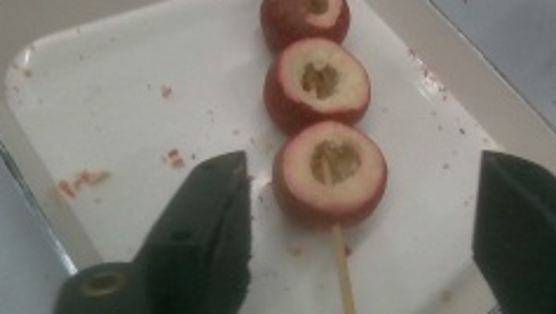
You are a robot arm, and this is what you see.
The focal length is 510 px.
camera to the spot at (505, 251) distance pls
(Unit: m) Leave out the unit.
0.085
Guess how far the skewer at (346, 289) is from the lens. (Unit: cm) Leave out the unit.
13.4
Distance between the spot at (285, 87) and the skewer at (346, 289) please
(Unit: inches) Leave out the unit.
2.3
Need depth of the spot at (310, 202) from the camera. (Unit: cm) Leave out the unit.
13.2
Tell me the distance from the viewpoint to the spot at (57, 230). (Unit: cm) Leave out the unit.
12.8
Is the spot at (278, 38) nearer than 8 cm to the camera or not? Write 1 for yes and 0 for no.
0
